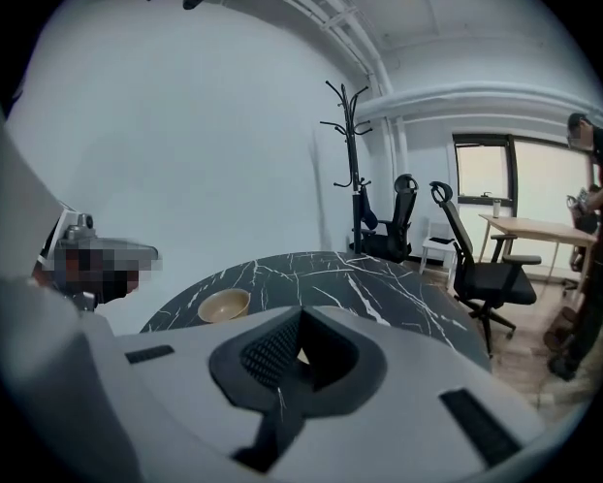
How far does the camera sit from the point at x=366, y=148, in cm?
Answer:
167.0 centimetres
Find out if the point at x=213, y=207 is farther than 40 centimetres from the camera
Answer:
yes
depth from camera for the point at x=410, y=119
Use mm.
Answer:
1232 millimetres
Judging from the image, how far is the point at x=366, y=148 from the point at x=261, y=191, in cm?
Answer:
173.3 centimetres
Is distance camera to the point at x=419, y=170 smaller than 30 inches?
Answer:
no
